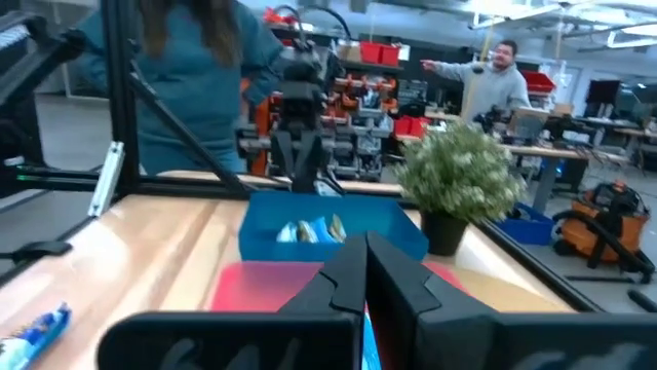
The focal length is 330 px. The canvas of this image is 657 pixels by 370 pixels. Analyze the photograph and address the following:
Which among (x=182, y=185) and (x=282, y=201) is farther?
(x=182, y=185)

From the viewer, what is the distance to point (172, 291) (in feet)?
1.307

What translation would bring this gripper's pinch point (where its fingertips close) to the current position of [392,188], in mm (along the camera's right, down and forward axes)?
(143, -13, 716)

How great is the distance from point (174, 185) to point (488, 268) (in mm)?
612

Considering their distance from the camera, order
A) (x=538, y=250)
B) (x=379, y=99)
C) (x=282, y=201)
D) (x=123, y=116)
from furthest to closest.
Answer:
1. (x=538, y=250)
2. (x=379, y=99)
3. (x=123, y=116)
4. (x=282, y=201)

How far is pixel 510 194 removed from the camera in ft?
1.536

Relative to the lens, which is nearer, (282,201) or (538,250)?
(282,201)

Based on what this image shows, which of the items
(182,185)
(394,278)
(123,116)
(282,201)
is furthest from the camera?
(182,185)

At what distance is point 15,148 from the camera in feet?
2.107

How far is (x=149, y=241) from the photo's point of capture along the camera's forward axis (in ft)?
1.651

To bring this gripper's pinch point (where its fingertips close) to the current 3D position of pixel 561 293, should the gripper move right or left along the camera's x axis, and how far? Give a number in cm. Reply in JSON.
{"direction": "right", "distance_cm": 31.9}

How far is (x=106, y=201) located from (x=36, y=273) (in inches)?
7.87

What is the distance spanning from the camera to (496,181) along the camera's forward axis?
46.4 cm

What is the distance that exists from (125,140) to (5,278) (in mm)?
303

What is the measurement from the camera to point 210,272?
44.2cm

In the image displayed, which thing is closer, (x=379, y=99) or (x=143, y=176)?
(x=143, y=176)

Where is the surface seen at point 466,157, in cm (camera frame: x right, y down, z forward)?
(19.2, -4.0, 46.8)

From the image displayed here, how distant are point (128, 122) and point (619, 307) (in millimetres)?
2462

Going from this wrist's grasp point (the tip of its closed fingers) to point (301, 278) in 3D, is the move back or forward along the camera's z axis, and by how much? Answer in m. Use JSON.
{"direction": "forward", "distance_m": 0.258}

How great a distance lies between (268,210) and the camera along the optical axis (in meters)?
0.559

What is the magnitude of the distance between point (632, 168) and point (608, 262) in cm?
268.2

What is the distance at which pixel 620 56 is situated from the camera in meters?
4.029

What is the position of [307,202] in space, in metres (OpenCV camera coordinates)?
(-0.039, 0.029, 0.569)

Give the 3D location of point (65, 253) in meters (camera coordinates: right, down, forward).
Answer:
(-0.361, 0.091, 0.449)

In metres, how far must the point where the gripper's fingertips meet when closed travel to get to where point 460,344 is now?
0.067

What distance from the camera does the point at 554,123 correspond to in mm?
3112

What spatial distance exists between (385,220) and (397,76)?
176.3 centimetres
